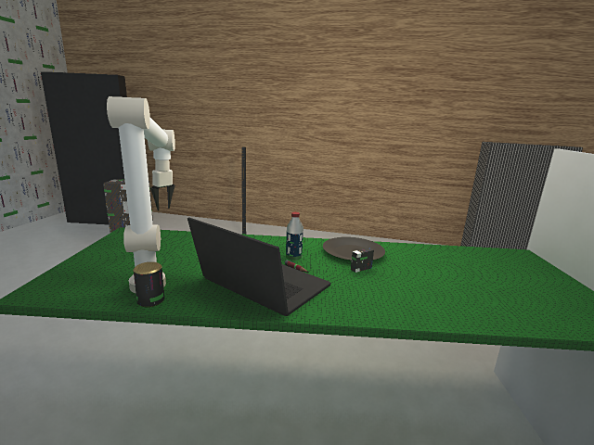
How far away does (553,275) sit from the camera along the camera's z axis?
1.27m

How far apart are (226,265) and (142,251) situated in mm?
249

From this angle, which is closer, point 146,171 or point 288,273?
point 146,171

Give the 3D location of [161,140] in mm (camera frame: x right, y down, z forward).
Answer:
(-474, -289, 1194)

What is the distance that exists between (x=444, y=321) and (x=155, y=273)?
2.673 ft

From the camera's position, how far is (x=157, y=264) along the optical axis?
0.97 meters

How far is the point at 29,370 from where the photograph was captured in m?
1.61

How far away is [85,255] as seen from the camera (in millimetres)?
1264

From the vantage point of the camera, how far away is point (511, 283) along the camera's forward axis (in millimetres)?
1195

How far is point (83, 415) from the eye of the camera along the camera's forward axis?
1.39m

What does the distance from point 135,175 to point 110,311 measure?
0.38m

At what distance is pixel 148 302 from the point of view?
949 millimetres

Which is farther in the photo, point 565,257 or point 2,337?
point 2,337

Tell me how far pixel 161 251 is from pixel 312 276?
1.995 feet

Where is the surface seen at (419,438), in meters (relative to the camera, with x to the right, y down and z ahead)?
(0.487, 0.864, 1.355)

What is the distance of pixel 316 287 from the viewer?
42.53 inches

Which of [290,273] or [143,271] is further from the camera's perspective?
[290,273]
